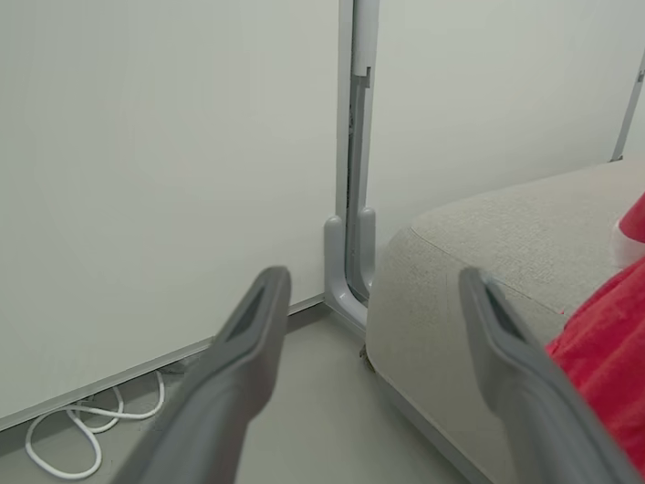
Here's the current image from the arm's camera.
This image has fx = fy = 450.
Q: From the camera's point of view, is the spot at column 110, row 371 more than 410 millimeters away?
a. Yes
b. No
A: a
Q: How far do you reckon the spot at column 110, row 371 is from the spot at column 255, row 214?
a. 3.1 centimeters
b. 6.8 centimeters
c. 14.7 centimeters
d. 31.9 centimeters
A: d
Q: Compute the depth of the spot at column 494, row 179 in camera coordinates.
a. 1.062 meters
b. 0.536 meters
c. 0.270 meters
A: a
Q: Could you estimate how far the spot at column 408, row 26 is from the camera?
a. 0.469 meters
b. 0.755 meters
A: b
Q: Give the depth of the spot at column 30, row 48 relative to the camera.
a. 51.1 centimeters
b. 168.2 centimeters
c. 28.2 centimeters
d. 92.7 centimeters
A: a
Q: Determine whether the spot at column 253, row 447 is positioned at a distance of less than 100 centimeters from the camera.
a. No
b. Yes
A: b
